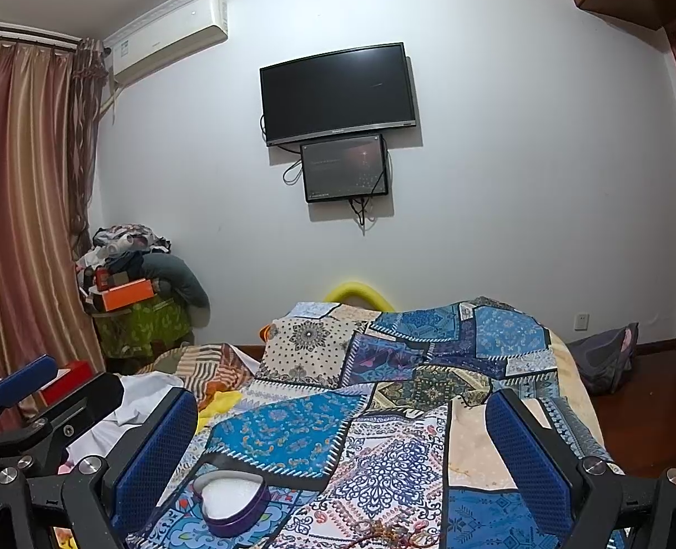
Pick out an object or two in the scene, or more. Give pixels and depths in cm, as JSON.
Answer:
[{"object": "open purple heart-shaped box", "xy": [233, 502], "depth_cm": 34.7}, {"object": "patchwork bedspread", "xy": [404, 457], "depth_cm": 37.9}]

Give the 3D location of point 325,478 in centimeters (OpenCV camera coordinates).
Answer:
(-1.7, 28.0, 41.3)

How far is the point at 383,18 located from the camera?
4.622ft

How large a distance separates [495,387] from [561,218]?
1.276 meters

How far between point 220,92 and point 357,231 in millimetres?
1122

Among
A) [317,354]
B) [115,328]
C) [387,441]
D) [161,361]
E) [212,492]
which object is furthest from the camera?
[115,328]

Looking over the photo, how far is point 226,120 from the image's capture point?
170.2 centimetres

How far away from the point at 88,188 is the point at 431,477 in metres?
2.535

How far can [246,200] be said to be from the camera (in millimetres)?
1778

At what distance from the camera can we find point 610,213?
4.461ft

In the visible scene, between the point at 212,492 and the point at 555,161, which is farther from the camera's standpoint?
the point at 555,161

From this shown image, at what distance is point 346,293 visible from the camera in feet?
5.710

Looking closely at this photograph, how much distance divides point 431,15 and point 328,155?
3.160ft

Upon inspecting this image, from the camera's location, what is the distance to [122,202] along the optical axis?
1959mm

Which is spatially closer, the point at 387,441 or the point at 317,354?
the point at 387,441

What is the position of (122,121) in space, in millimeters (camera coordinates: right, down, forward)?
(-1470, -1079, 1845)

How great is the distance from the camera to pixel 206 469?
1.378ft

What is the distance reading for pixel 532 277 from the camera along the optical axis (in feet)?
5.054
